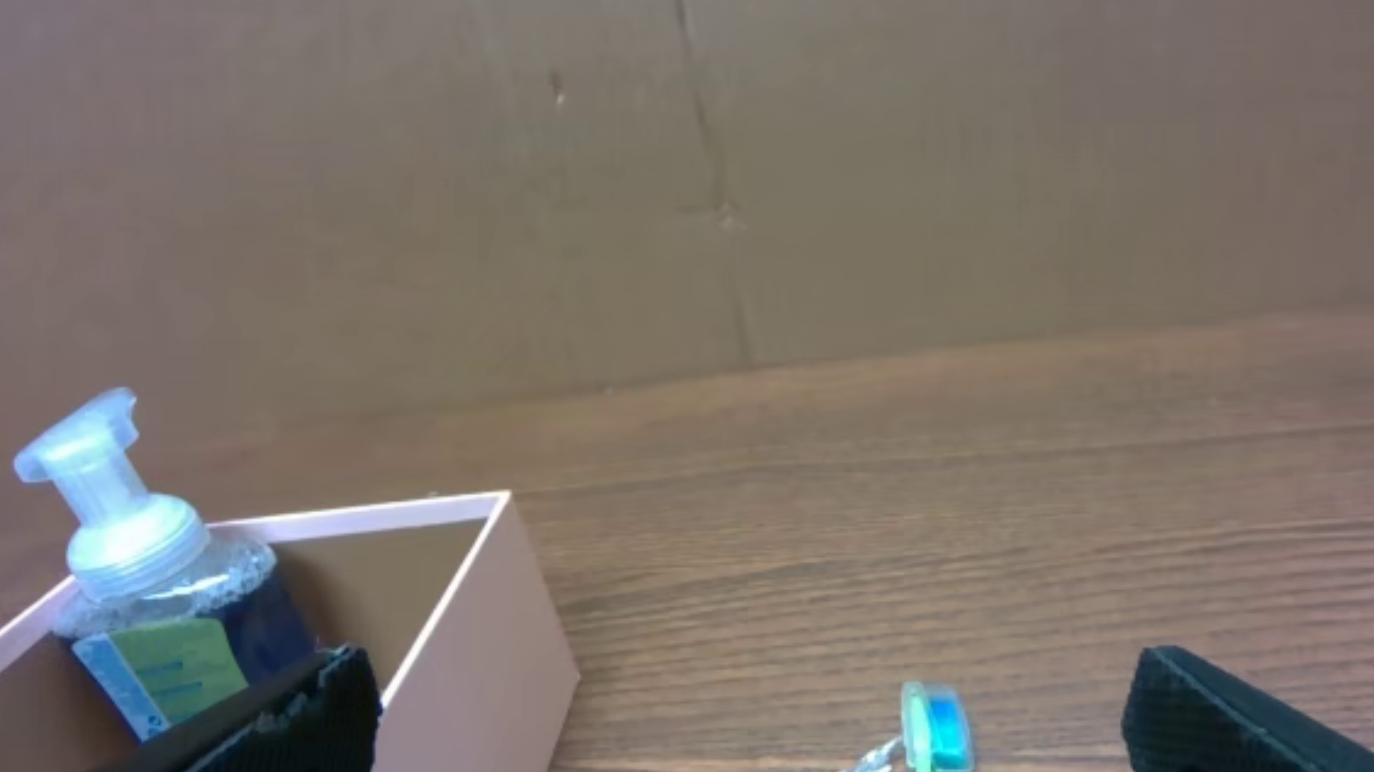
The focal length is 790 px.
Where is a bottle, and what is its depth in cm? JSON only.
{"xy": [181, 624], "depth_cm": 29.7}
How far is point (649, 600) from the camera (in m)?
0.41
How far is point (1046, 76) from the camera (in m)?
0.52
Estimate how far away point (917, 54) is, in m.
0.52
